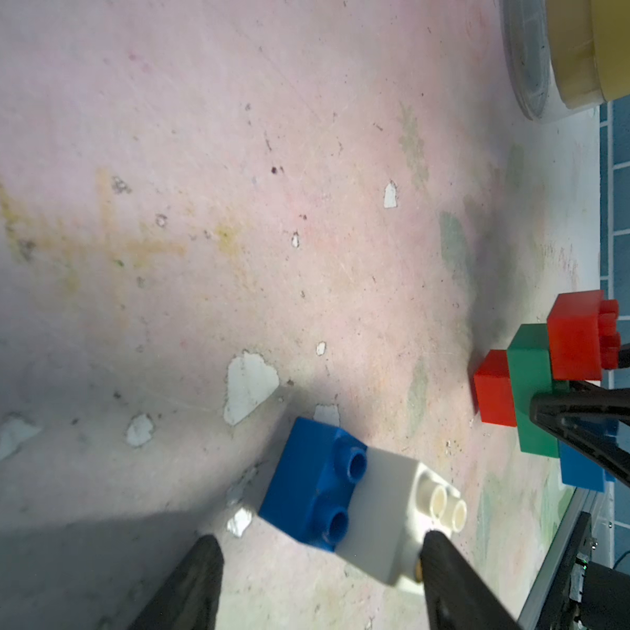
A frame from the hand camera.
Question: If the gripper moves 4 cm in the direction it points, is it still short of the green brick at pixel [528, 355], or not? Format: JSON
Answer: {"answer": true}

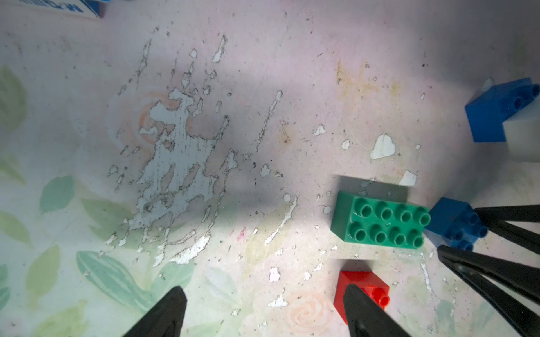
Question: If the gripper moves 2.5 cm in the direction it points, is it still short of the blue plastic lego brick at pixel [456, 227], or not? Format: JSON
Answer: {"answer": true}

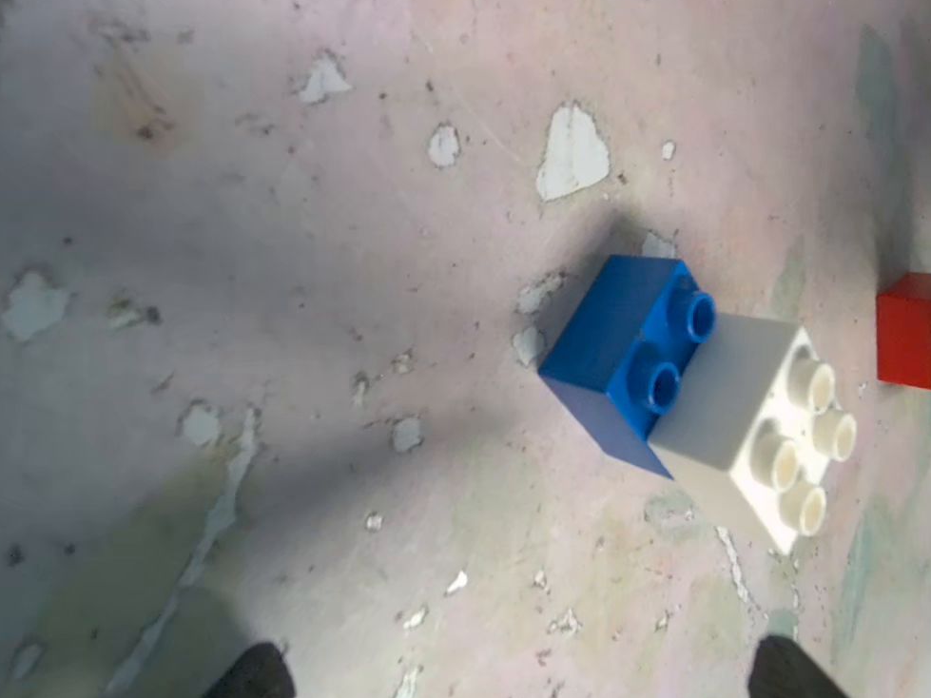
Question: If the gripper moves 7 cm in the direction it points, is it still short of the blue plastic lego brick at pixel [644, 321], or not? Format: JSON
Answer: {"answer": false}

